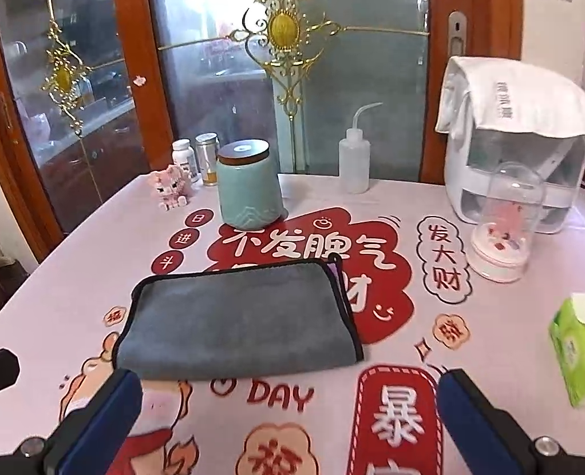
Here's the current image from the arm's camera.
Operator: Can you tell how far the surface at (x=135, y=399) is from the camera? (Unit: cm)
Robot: about 10.0 centimeters
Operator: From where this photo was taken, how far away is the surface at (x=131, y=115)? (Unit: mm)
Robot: about 871 millimeters
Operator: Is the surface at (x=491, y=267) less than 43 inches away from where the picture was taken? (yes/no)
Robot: yes
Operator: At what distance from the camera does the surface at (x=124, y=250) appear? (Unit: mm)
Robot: about 599 millimeters
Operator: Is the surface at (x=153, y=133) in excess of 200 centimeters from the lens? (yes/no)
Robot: no
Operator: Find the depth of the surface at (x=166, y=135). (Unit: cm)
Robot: about 81.5 centimeters
